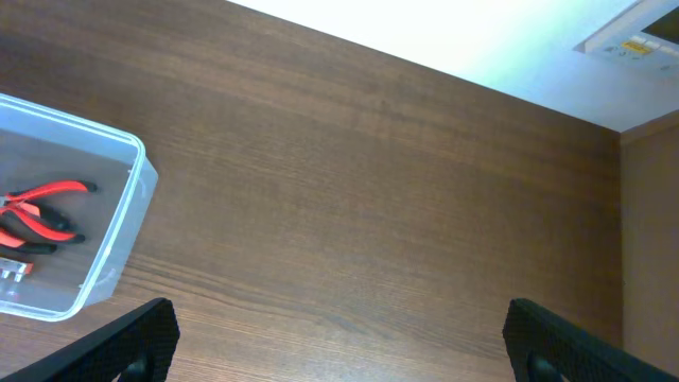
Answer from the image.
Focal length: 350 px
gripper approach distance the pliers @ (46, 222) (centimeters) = 25.8
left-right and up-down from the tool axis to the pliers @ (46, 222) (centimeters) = left by 32.7; down by 12.0
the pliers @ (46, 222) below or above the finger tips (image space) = above
